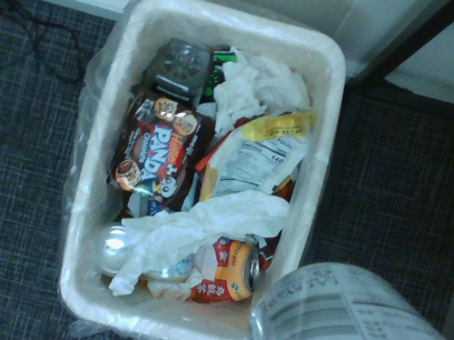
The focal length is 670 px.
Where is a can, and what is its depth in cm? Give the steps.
Position in the image: (229, 268)
Endpoints: (197, 267), (257, 278)
Size in pixels = √((257 − 197)² + (278 − 267)²) = 61 px
Real size ≈ 6.7 cm
Distance = focal length × real size ÷ size in pixels = 670 × 6.7 ÷ 61 = 73.6 cm
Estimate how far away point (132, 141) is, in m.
0.661
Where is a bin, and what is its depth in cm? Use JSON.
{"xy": [163, 17], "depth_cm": 64.2}
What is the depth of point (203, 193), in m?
0.679
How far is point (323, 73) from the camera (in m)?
0.649
